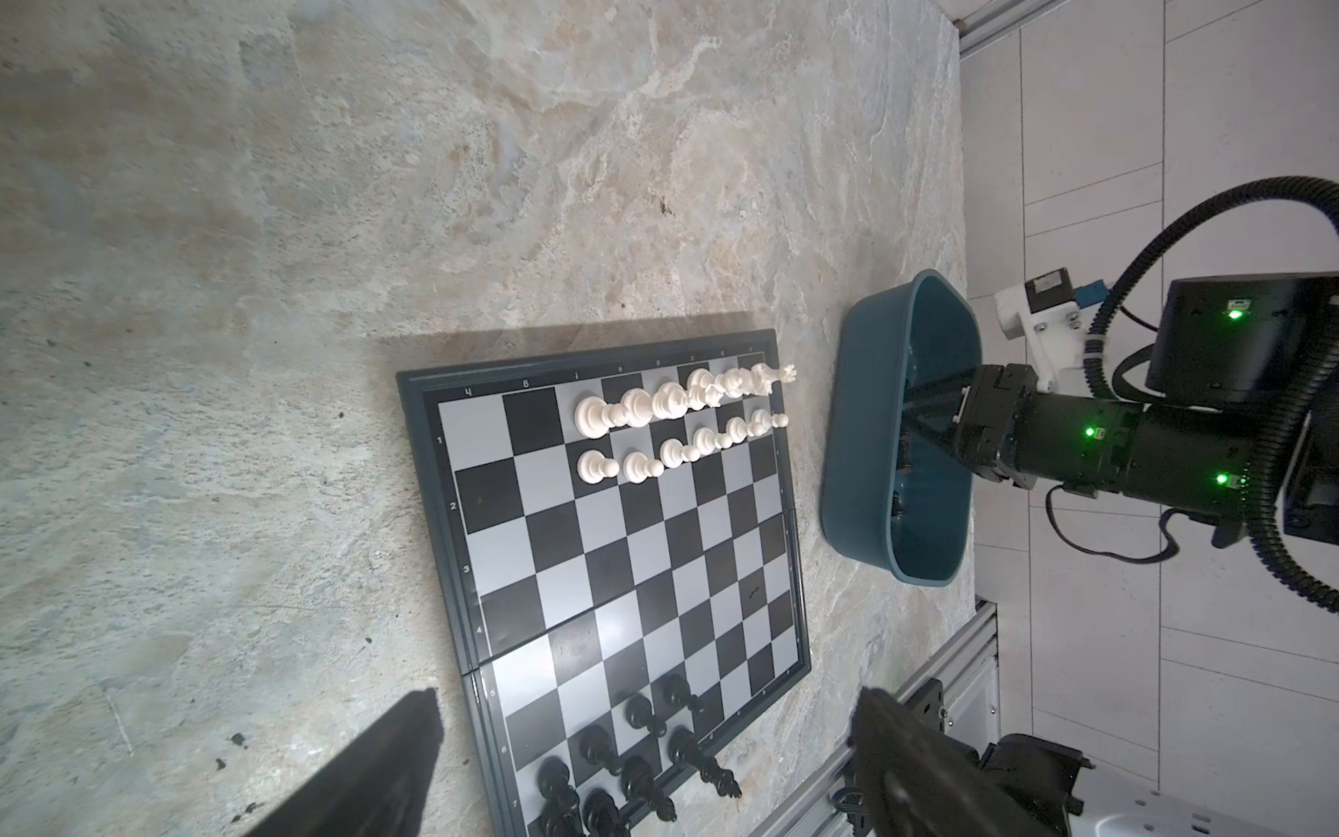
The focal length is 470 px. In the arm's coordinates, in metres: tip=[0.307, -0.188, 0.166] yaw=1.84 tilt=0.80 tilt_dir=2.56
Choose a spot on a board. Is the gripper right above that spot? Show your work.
Board: at (611, 585)
Where the gripper would land: (445, 581)
Offset right in the image ≈ 0.086 m
Offset up in the image ≈ -0.016 m
Image right, in the arm's axes = (cos(yaw), sin(yaw)) = (cos(1.84), sin(1.84)) = (-0.266, 0.964)
Image up, in the arm's axes = (-sin(yaw), cos(yaw)) = (-0.964, -0.266)
Move = offset right × image right + offset up × image up = 0.086 × (-0.266, 0.964) + (-0.016) × (-0.964, -0.266) = (-0.007, 0.087) m
New position = tip + move = (0.307, -0.188) + (-0.007, 0.087) = (0.300, -0.101) m
Distance to move = √((-0.007)² + 0.087²) = 0.087 m
Lined up (within 0.02 m)? 0.087 ≥ 0.02, so no
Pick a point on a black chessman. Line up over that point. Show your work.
Black chessman: at (685, 754)
Where the gripper would land: (445, 581)
Offset right in the image ≈ 0.135 m
Offset up in the image ≈ -0.115 m
Image right, in the arm's axes = (cos(yaw), sin(yaw)) = (cos(1.84), sin(1.84)) = (-0.266, 0.964)
Image up, in the arm's axes = (-sin(yaw), cos(yaw)) = (-0.964, -0.266)
Move = offset right × image right + offset up × image up = 0.135 × (-0.266, 0.964) + (-0.115) × (-0.964, -0.266) = (0.075, 0.161) m
New position = tip + move = (0.307, -0.188) + (0.075, 0.161) = (0.382, -0.027) m
Distance to move = √(0.075² + 0.161²) = 0.178 m
Lined up before moving (within 0.02 m)? 0.178 ≥ 0.02, so no
